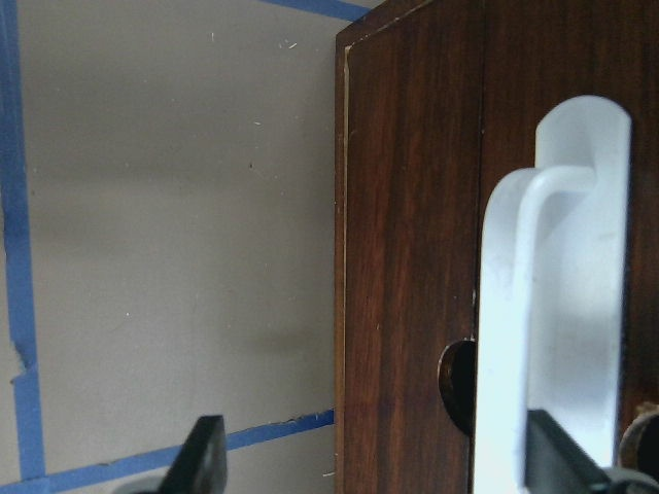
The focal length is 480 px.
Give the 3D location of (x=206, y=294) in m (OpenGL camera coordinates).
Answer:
(-0.068, -0.027, -0.250)

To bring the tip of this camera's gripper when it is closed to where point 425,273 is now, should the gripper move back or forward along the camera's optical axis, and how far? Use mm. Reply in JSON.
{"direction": "forward", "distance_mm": 53}

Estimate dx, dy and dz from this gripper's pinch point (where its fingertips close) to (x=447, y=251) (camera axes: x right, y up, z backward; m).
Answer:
(0.036, 0.057, -0.040)

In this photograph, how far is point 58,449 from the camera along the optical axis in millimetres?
222

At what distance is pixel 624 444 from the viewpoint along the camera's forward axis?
134 mm

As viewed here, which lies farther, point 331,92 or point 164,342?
point 331,92

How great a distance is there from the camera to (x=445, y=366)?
0.204 m

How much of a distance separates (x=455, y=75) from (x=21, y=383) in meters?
0.231

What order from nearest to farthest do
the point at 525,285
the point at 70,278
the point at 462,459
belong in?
the point at 525,285 < the point at 462,459 < the point at 70,278

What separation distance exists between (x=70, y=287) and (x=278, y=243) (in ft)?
0.343

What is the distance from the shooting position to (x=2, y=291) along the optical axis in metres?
0.206

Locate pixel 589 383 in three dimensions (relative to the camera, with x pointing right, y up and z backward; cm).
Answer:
(7.4, -4.1, -13.8)

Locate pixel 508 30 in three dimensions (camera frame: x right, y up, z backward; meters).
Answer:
(0.061, 0.076, -0.169)

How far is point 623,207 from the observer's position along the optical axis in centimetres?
13.2

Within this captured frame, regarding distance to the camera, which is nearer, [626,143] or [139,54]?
[626,143]

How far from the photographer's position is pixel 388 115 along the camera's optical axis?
0.758ft

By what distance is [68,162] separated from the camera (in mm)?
214

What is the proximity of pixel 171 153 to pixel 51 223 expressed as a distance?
0.205ft

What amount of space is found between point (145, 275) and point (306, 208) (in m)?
0.094

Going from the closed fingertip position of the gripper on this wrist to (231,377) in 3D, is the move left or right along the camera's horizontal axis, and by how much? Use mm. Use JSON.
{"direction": "left", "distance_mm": 68}

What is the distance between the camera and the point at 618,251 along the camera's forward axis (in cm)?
13.3

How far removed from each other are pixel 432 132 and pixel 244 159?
0.103 m

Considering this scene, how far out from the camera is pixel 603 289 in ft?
0.444

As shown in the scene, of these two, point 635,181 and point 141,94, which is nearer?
point 635,181

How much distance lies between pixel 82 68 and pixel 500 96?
18.1 centimetres

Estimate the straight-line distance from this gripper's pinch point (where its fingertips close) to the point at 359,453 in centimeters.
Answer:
12.1

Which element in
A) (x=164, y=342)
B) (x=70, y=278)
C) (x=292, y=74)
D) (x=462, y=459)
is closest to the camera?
(x=462, y=459)
